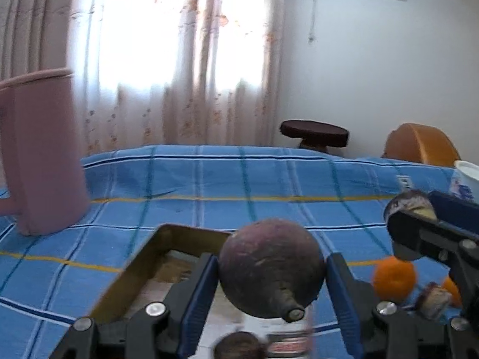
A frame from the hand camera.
Input: The big purple round fruit located at (272, 271) width? Roughly is fine. Reply in plain English.
Output: The big purple round fruit located at (272, 271): about 48 millimetres.
Input: Compute the norm of the vector from the small dark round fruit located at (239, 356) to the open metal tin located at (139, 264). Roughly is fine. Reply in plain English.
Output: About 119 millimetres apart.
Input: What is the distance between the camera and the big purple round fruit located at (272, 271)? Roughly is fine. Reply in plain English.
Output: The depth is 100 millimetres.
Input: How far back from the lens is the open metal tin? Roughly is fine. Reply in plain English.
Output: Close to 200 millimetres.
